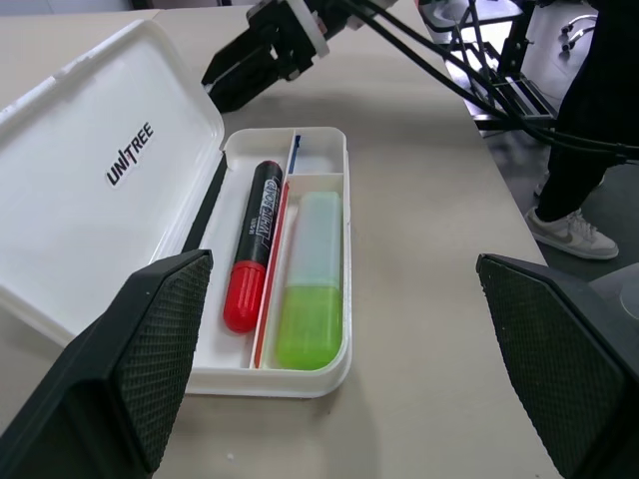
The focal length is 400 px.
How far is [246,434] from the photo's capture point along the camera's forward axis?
144mm

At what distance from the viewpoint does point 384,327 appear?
17.3 centimetres

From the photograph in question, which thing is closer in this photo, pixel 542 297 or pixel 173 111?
pixel 542 297

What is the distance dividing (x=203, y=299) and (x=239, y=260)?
8.3cm

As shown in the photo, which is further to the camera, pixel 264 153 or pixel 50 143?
pixel 264 153

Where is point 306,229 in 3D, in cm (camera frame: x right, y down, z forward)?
(-0.6, -0.7, 19.6)

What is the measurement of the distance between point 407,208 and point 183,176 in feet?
0.420

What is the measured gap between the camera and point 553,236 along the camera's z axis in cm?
98.0

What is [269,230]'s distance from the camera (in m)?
0.199

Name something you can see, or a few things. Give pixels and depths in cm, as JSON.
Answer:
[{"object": "lime-capped highlighter", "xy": [312, 293], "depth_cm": 16.4}, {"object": "white pencil case", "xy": [121, 191], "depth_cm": 16.7}, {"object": "red marker", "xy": [255, 244], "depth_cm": 18.8}]

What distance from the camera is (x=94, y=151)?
15.7 centimetres

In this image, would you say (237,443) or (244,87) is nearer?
(237,443)

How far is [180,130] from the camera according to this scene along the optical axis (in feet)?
0.716

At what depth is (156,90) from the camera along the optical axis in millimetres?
206

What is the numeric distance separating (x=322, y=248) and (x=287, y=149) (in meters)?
0.109

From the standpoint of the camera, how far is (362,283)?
0.193m

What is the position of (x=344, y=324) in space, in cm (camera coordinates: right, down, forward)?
(1.0, 3.1, 15.0)

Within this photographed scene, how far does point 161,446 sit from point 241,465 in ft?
0.245
